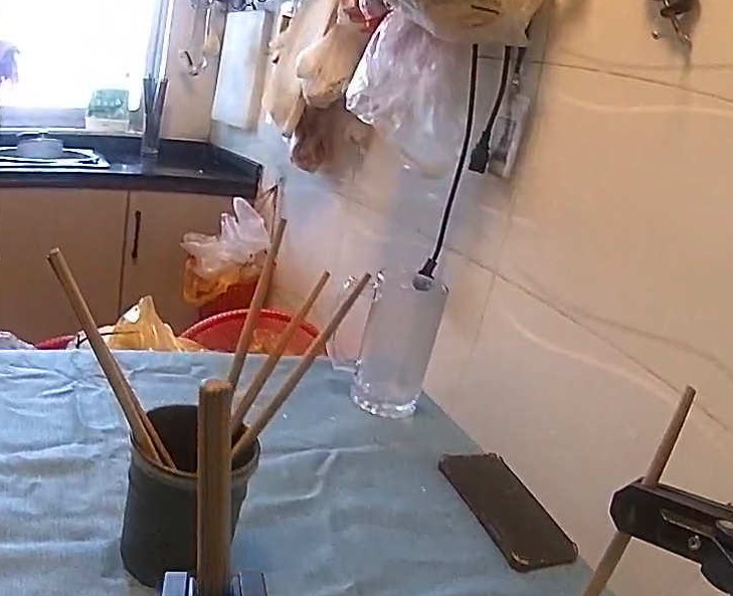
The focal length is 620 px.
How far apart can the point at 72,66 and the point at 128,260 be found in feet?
2.757

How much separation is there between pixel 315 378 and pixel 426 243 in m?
0.345

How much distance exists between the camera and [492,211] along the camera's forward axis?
33.57 inches

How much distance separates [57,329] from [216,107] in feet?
2.788

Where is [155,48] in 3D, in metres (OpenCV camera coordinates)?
(-0.651, -0.875, 1.901)

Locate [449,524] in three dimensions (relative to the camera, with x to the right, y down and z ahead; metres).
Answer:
(0.079, 0.194, 0.519)

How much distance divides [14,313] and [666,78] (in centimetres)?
151.3

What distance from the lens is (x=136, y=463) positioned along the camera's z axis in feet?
1.087

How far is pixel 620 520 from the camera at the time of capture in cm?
21.1

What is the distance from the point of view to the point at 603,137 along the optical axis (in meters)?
0.685

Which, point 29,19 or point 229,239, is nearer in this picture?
point 229,239

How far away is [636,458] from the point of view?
0.619 metres

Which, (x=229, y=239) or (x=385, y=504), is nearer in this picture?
(x=385, y=504)

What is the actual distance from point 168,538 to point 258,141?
56.53 inches

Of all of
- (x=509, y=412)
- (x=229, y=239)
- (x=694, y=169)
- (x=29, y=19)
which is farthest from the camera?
(x=29, y=19)

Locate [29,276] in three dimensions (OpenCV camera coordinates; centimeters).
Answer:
(-84.6, -8.2, 141.8)

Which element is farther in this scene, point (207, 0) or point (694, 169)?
point (207, 0)

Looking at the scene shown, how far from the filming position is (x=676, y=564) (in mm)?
548

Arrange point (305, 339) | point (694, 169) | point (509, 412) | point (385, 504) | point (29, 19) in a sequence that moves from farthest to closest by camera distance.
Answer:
point (29, 19) > point (305, 339) > point (509, 412) > point (694, 169) > point (385, 504)

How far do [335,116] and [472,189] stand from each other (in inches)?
16.62

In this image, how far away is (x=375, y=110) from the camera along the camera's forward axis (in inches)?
34.83

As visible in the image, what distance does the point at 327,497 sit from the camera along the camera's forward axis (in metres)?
0.507

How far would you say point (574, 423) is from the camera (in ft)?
2.303
